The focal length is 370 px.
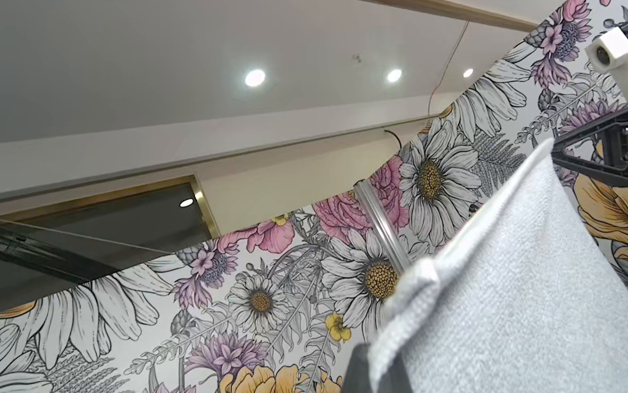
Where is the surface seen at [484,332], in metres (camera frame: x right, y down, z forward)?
(0.057, 0.042, 0.123)

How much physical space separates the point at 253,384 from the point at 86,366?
10.60 inches

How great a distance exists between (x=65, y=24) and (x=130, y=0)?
24.4cm

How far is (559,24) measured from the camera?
0.630 m

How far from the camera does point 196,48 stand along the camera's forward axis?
6.330 ft

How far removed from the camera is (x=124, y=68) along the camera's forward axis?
73.26 inches

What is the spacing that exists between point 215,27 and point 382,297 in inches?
58.74

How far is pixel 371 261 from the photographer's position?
102.8cm

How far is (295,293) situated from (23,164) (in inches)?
68.63

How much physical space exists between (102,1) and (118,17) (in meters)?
0.089

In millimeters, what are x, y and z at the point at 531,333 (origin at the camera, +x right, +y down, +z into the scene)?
(84, 49, 139)

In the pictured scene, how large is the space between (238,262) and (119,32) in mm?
1303

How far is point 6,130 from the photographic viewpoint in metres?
1.892

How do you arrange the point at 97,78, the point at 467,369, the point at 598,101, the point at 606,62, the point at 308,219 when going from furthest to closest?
the point at 97,78, the point at 308,219, the point at 598,101, the point at 606,62, the point at 467,369

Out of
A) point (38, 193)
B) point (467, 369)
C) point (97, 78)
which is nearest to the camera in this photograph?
point (467, 369)

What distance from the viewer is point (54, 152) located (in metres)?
2.081

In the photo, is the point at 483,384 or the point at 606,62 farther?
the point at 606,62

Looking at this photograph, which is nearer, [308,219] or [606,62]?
[606,62]

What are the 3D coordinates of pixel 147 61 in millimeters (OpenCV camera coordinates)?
(-765, -607, 1870)

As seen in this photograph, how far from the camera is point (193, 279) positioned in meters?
0.810

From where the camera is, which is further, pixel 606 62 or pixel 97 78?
pixel 97 78

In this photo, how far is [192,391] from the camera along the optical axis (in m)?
0.730

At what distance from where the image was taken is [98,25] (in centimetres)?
161.6
